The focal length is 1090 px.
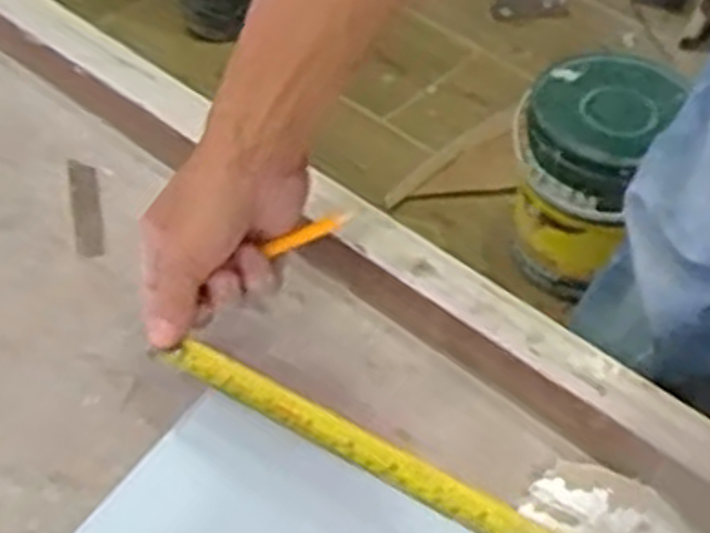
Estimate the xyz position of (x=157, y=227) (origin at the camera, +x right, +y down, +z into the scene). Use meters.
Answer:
(-0.102, -0.020, 0.570)

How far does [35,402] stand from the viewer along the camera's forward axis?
62.6 cm

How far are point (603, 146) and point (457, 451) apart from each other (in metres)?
0.49

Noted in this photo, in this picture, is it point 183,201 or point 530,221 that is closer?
point 183,201

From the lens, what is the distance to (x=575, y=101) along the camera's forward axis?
3.454 feet

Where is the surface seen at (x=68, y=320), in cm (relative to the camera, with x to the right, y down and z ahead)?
(-17.3, 3.2, 67.1)

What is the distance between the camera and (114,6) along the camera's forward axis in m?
1.48

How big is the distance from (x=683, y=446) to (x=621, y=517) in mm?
52

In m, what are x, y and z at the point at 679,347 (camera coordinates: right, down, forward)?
(0.195, 0.049, 0.642)

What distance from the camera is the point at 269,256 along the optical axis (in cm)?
59.0

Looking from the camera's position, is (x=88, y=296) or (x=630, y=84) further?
(x=630, y=84)

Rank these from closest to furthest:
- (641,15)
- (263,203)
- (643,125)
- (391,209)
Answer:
(263,203) → (643,125) → (391,209) → (641,15)

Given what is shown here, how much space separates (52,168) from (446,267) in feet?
0.95

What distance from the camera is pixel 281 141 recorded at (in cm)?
52.9

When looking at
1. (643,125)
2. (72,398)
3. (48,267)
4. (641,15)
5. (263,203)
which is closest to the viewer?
(263,203)

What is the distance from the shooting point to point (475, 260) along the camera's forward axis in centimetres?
124.2

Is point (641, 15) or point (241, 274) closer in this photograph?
point (241, 274)

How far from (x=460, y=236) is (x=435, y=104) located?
172mm

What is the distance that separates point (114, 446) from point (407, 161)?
28.03 inches

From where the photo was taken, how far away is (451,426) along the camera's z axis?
0.61 meters

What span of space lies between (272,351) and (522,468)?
0.16 meters

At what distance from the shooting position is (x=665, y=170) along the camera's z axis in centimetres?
62.5

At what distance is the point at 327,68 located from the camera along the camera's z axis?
497 millimetres
